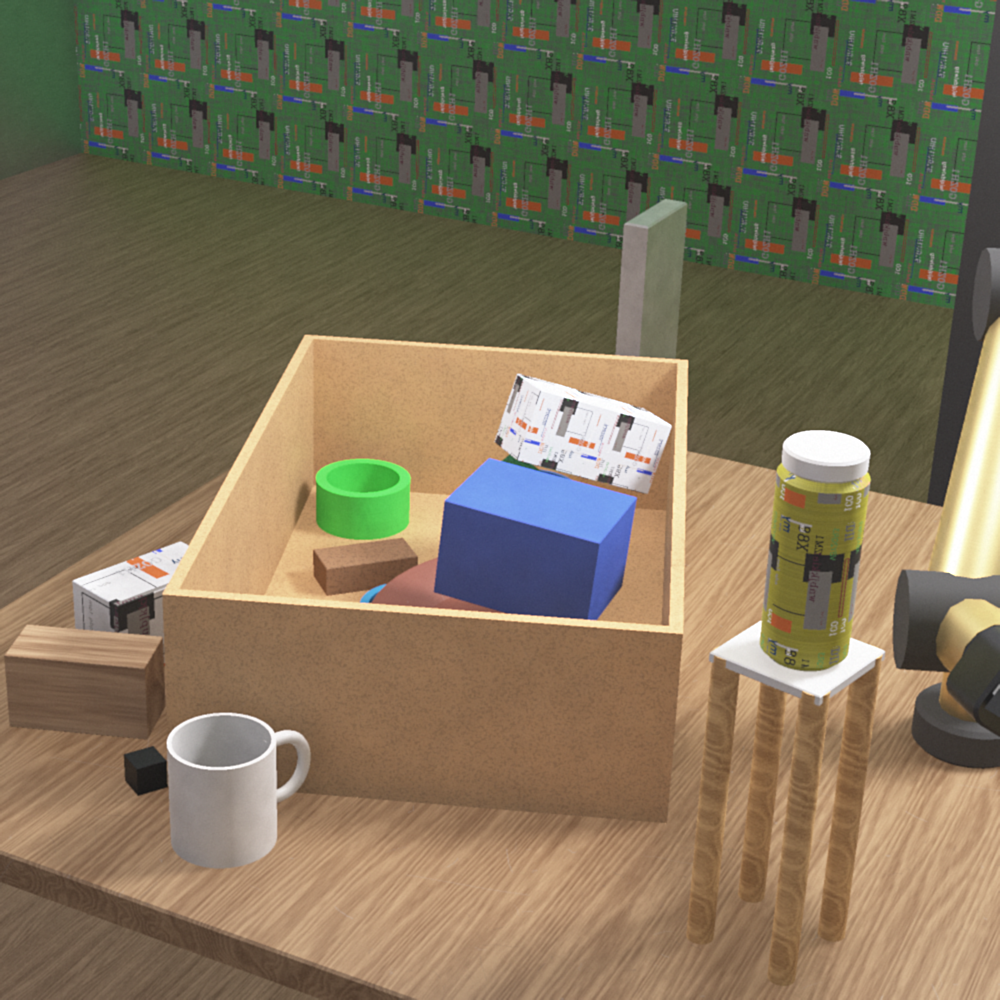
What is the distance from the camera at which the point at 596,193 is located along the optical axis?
5.228 m

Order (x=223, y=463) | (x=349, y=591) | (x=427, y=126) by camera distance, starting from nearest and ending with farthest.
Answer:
(x=349, y=591) < (x=223, y=463) < (x=427, y=126)

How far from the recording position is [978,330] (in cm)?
153.7

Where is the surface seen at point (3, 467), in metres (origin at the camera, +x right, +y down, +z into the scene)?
(-0.963, -0.063, 3.802)

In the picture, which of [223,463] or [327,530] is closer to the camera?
[327,530]

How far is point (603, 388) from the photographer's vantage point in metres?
2.035

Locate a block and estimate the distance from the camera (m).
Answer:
(85, 681), 1.619 m

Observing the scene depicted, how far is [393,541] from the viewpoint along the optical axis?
192.4cm

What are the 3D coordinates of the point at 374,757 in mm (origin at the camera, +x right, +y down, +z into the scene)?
(-99, 204, 1551)

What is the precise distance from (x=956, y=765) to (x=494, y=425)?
2.120ft

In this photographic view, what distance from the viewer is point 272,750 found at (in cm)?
146.7

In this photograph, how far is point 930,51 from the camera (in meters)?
4.695

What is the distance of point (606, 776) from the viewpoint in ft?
5.046

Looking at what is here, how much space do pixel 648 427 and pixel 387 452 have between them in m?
0.361

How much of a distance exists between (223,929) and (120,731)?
28.2 centimetres

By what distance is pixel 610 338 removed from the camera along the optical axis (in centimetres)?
460.5

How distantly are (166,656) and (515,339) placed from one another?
10.167ft

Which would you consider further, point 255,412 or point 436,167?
point 436,167
